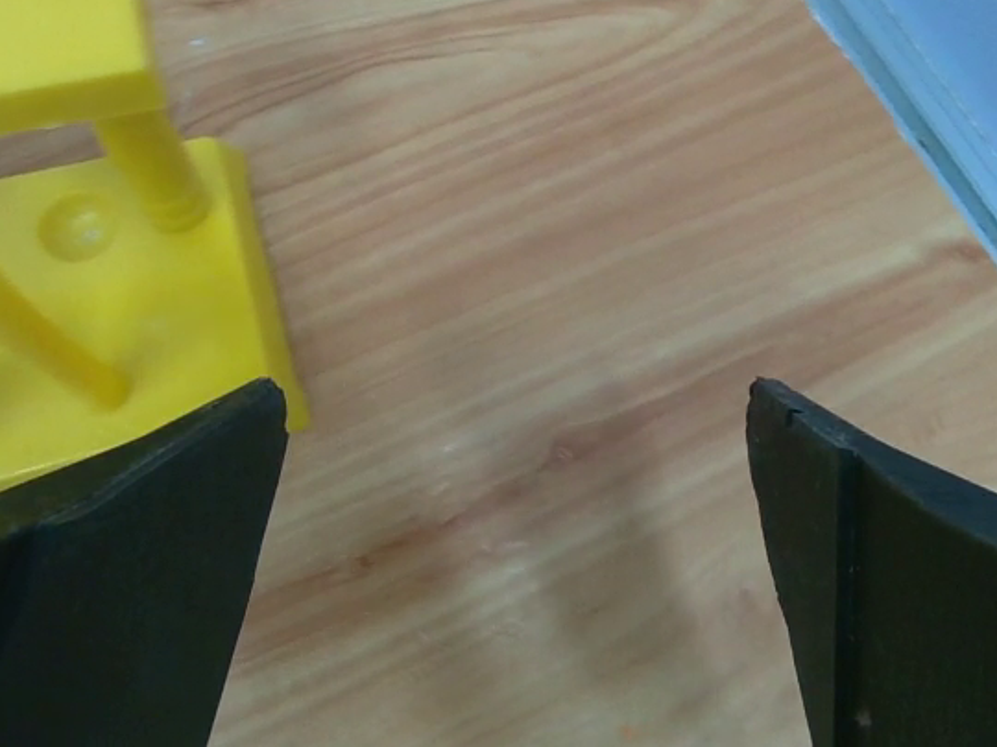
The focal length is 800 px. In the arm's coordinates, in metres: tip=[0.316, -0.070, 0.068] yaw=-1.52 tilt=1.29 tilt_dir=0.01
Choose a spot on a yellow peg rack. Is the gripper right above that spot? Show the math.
Yellow peg rack: pixel (17, 314)
Going straight down, the gripper lands at: (493, 462)
Gap right in the picture: about -0.084 m
Gap up in the picture: about 0.006 m
Picture right, in the arm's axes = (cos(yaw), sin(yaw)) = (cos(-1.52), sin(-1.52)) = (0.051, -0.999)
Picture up, in the arm's axes = (-sin(yaw), cos(yaw)) = (0.999, 0.051)
Move = gap right * picture right + gap up * picture up = -0.084 * (0.051, -0.999) + 0.006 * (0.999, 0.051) = (0.002, 0.084) m
Target = tip + move = (0.316, -0.070) + (0.002, 0.084) = (0.318, 0.014) m
Length of the move = sqrt(0.002^2 + 0.084^2) = 0.084 m
Lined up (within 0.02 m)? 0.084 >= 0.02, so no
